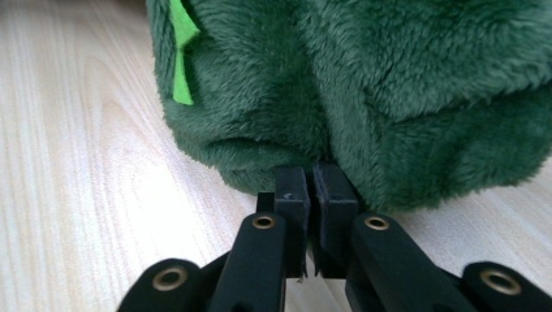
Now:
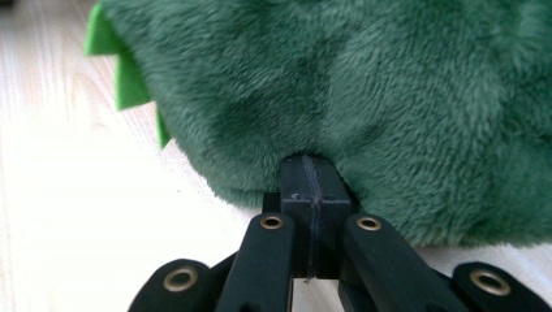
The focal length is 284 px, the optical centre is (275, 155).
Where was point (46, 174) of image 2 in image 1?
[60, 149]
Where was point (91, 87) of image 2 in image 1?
[103, 69]
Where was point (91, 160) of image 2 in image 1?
[103, 135]
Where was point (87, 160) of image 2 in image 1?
[100, 135]
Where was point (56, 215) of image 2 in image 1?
[70, 185]
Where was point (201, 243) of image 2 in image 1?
[209, 208]
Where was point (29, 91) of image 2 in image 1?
[43, 74]
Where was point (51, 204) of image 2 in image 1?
[65, 175]
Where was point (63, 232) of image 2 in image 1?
[77, 200]
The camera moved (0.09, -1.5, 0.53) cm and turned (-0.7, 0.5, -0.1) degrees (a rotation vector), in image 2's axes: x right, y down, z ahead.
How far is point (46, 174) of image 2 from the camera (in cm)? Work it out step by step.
Match in image 1: (60, 149)
Lens distortion: small
Without the rotation = (60, 149) rotated by (0.7, -0.5, 0.1) degrees = (56, 145)
Parallax in y = 145 - 174 = -29 px
Pixels from centre = 145 - 155 = -10 px
Depth = (focal length * move down - pixels from centre * move ahead) / parallax = (284 * (-1.5) - (-10) * 0.53) / (-29) = (-426 - (-5.3)) / (-29) = -420.7 / (-29) = 14.5 cm
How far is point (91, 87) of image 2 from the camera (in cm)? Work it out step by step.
Match in image 1: (103, 69)
Lens distortion: small
Without the rotation = (103, 69) rotated by (0.7, -0.5, 0.1) degrees = (99, 64)
Parallax in y = 64 - 87 = -23 px
Pixels from centre = 64 - 155 = -91 px
Depth = (focal length * move down - pixels from centre * move ahead) / parallax = (284 * (-1.5) - (-91) * 0.53) / (-23) = (-426 - (-48.23)) / (-23) = -377.77 / (-23) = 16.4 cm
